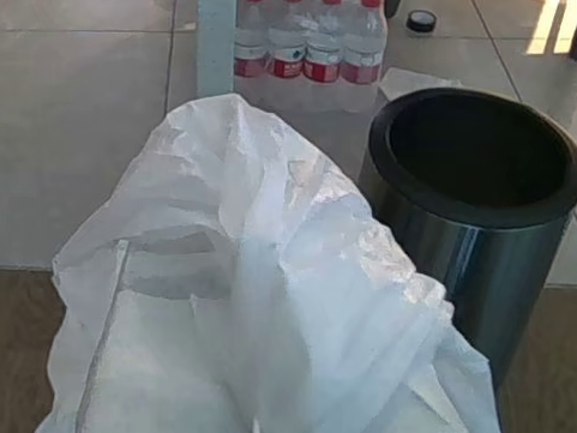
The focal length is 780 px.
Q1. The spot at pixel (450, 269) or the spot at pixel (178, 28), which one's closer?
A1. the spot at pixel (450, 269)

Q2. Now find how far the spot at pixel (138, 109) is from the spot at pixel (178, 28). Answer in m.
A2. 0.29 m

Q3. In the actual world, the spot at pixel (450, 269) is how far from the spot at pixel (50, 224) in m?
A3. 0.59 m

